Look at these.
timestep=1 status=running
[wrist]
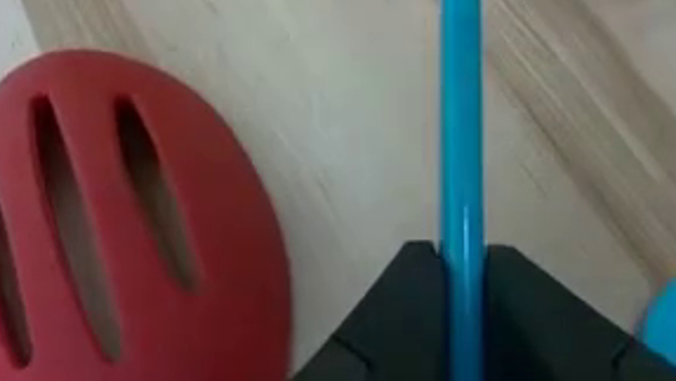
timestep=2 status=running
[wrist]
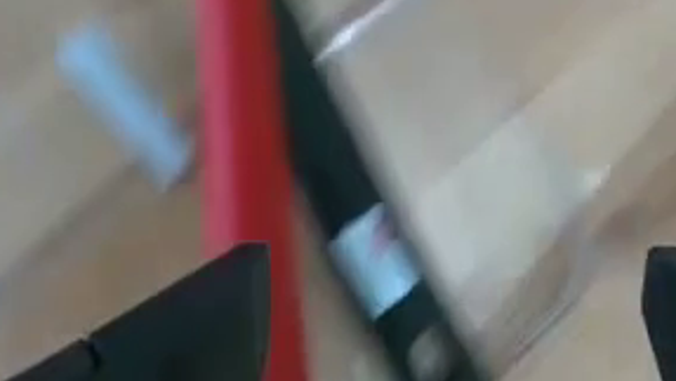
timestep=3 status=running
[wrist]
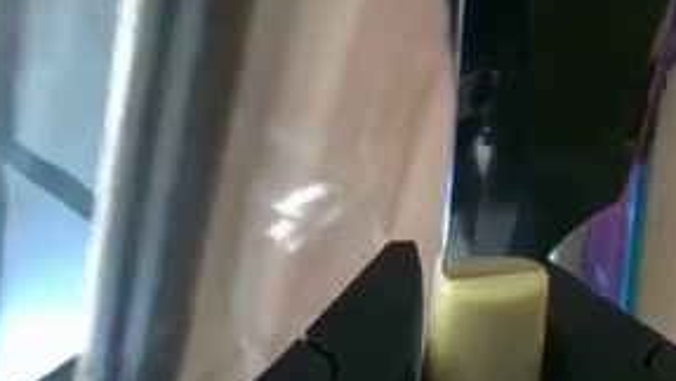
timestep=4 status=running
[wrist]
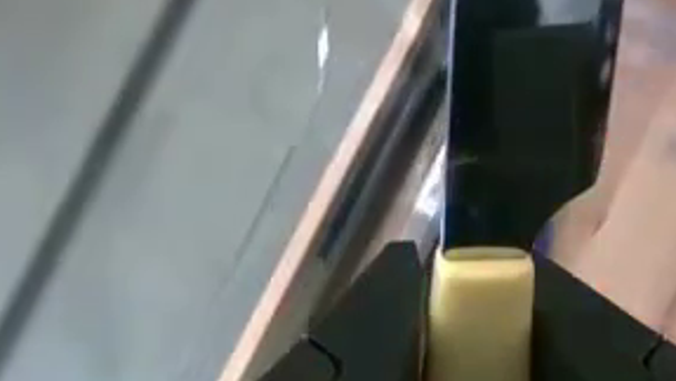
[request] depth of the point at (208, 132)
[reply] 162.3 centimeters
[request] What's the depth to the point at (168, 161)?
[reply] 166.1 centimeters
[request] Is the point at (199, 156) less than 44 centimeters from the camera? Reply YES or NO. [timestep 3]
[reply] YES
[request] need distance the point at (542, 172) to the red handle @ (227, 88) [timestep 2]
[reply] 11.1 centimeters
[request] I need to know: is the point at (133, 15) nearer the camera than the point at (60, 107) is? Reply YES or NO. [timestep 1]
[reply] NO
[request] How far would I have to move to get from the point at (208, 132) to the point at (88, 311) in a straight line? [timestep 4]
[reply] 46.3 centimeters
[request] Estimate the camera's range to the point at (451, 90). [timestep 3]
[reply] 16.5 centimeters
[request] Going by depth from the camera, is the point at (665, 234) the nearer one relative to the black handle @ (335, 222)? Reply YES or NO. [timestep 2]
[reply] NO
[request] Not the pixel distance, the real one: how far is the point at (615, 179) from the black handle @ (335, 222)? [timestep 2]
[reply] 10.2 centimeters
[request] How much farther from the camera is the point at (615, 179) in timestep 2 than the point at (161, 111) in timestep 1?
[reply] 10.5 centimeters
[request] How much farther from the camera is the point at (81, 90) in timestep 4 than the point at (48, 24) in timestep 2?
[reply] 164.8 centimeters
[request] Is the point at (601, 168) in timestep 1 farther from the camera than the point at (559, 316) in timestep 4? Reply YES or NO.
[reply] YES
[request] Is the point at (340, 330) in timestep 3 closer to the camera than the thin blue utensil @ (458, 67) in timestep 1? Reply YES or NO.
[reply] YES
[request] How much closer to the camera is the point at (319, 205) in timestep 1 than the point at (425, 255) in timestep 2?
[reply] 8.6 centimeters
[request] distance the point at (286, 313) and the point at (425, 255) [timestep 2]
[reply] 5.6 centimeters
